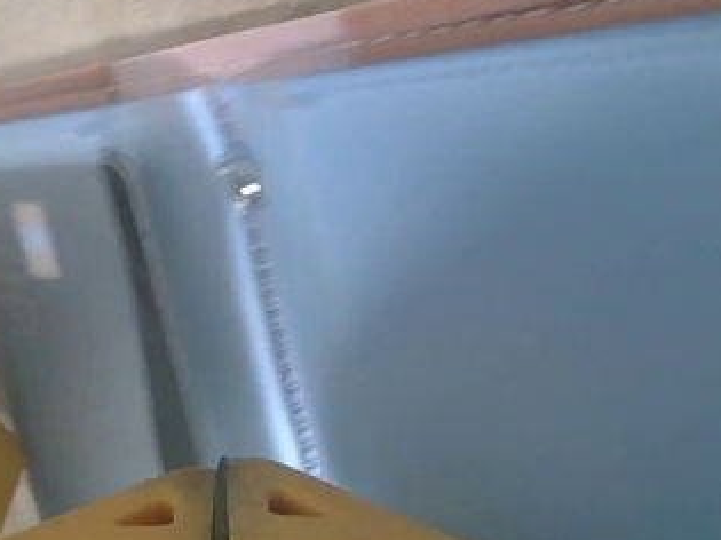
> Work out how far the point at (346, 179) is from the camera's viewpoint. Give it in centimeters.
Its depth is about 8.3 cm.
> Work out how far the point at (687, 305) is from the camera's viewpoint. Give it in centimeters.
Its depth is about 6.6 cm.
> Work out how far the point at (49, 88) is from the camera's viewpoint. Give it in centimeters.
Its depth is about 13.0 cm.
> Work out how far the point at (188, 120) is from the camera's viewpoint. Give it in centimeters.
Its depth is about 9.6 cm.
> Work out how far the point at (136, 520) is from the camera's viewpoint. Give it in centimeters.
Its depth is about 7.9 cm.
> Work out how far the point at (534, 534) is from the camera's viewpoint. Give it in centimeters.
Its depth is about 8.3 cm.
